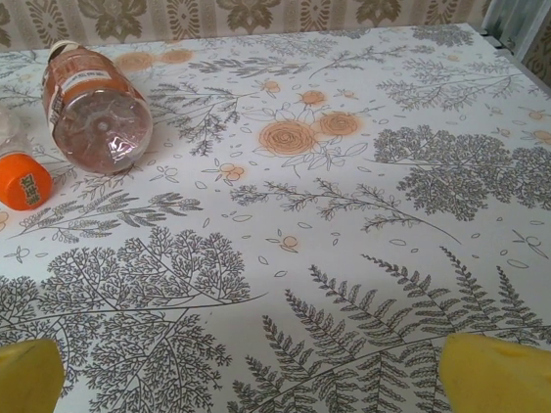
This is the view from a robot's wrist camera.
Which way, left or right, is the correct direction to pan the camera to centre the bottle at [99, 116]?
Left
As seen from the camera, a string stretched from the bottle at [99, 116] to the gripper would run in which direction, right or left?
Right
